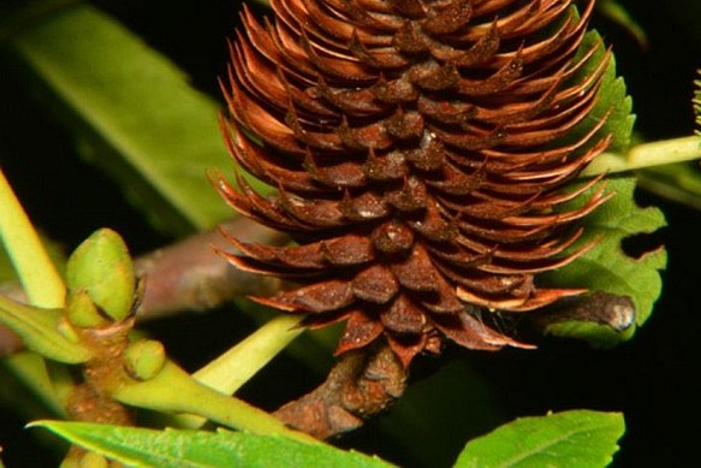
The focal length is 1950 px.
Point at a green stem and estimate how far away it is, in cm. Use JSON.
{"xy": [201, 402], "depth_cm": 12.8}
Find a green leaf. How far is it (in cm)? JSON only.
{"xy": [610, 220], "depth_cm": 15.5}
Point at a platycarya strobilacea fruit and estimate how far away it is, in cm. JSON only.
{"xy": [416, 123], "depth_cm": 13.4}
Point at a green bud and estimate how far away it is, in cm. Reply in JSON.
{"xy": [101, 277], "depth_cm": 13.1}
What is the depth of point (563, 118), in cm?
13.9
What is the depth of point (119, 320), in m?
0.13
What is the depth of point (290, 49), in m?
0.14
